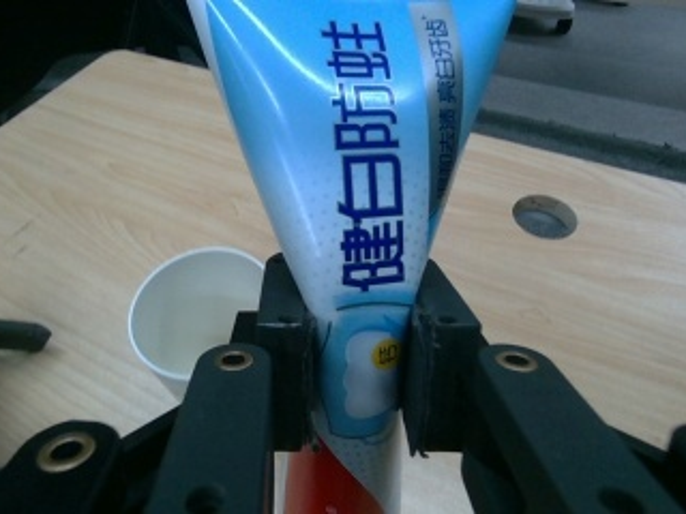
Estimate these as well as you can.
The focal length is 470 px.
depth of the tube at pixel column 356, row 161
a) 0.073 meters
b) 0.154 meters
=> a) 0.073 meters
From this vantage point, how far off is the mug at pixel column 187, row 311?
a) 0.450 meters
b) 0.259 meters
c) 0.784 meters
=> b) 0.259 meters
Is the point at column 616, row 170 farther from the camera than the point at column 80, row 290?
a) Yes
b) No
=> a) Yes
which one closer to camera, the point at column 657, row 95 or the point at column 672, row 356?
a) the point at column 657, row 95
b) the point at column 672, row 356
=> b) the point at column 672, row 356
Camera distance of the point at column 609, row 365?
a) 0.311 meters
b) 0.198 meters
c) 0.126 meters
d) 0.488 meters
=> a) 0.311 meters
